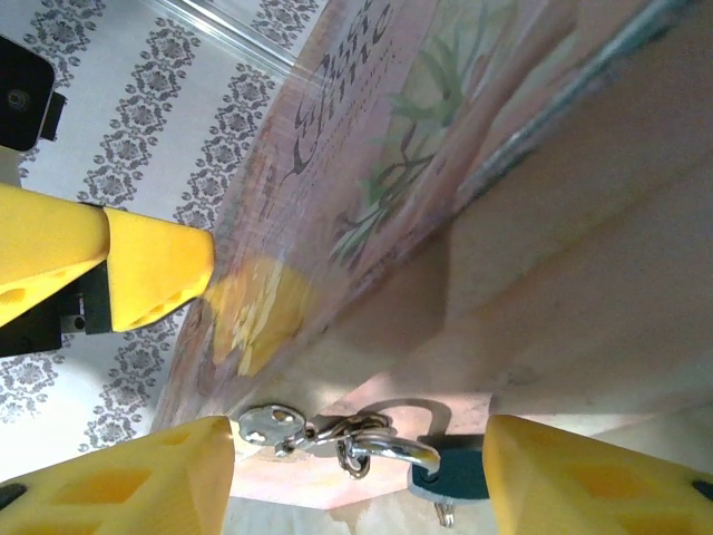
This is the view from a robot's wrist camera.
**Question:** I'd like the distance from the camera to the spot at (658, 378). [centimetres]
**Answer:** about 8.2 centimetres

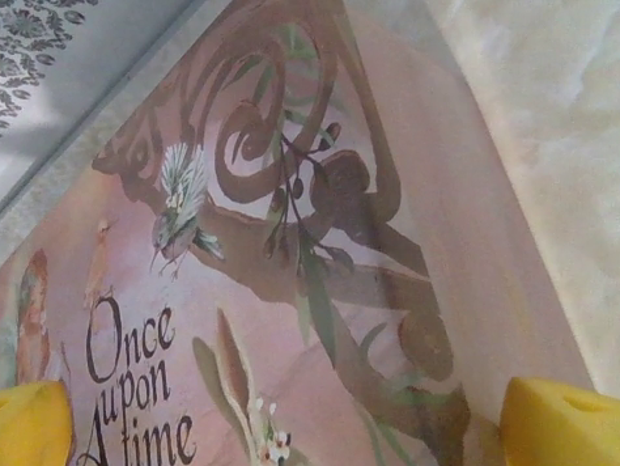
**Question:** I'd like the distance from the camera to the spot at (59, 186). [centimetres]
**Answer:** about 45.4 centimetres

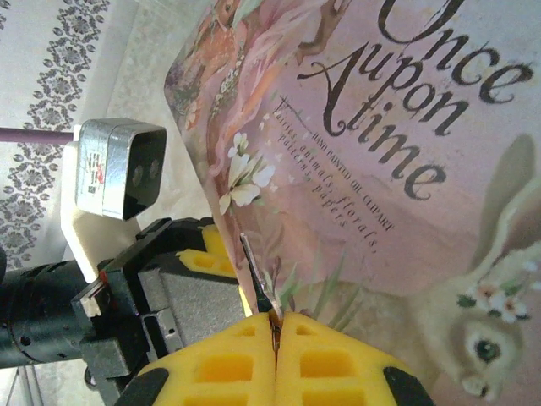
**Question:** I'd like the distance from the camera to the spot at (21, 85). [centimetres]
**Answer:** about 57.4 centimetres

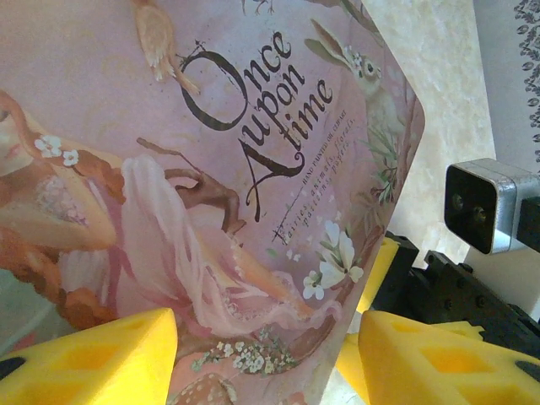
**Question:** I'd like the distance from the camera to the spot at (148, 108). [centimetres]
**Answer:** about 9.8 centimetres

